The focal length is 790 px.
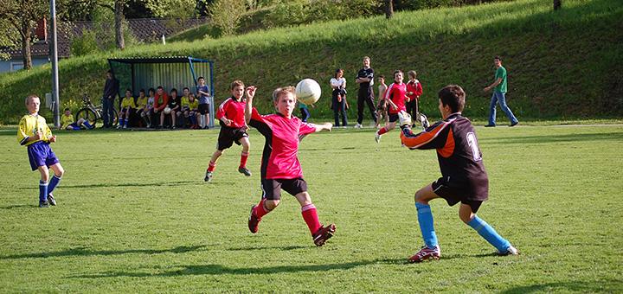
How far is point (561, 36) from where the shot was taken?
108 feet

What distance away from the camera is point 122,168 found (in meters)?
15.4

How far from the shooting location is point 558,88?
30.1 metres

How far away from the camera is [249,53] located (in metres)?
40.0

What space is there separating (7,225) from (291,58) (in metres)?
29.4

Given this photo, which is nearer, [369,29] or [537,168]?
[537,168]

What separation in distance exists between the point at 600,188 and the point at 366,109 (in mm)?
22398

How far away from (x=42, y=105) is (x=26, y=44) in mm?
10809

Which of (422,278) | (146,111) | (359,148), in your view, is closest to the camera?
(422,278)

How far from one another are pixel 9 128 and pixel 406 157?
2148 cm

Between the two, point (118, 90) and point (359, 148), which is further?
point (118, 90)

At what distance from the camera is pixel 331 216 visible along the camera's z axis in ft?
31.1

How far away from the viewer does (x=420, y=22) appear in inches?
1508

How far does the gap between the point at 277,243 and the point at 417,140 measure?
1.96 metres

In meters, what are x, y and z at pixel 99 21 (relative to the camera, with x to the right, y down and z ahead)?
(-18.73, -11.15, 70.38)

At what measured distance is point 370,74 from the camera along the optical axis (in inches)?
994

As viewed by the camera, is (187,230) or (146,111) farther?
(146,111)

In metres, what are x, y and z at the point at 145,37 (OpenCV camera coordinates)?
(-15.15, -10.01, 72.69)

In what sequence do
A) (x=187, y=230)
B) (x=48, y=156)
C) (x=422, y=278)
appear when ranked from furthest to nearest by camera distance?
1. (x=48, y=156)
2. (x=187, y=230)
3. (x=422, y=278)

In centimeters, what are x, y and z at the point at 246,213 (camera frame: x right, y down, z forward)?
(-82, 83, 992)

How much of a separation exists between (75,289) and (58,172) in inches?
197

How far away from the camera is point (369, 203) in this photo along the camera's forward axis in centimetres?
1038

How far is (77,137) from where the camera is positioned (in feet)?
81.6
